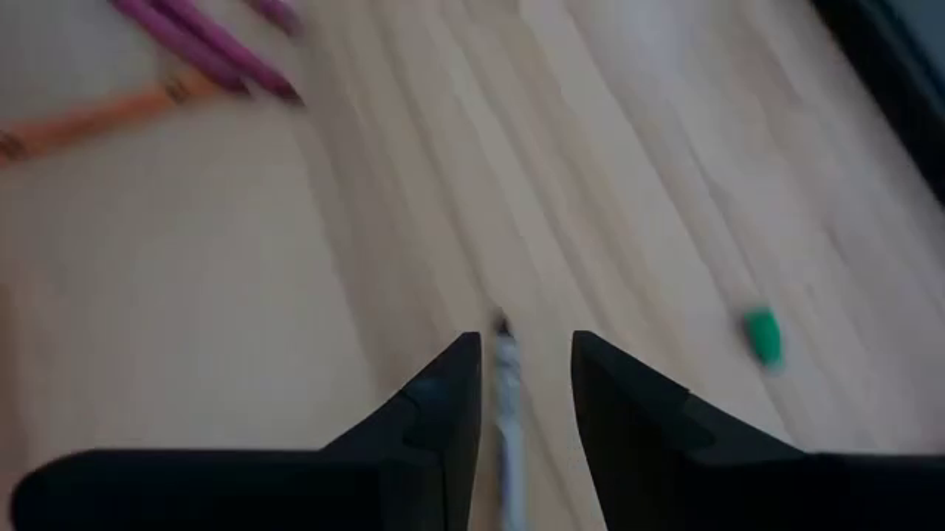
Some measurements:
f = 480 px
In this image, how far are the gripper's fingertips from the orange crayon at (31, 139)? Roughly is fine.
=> I'd put it at 8 inches.
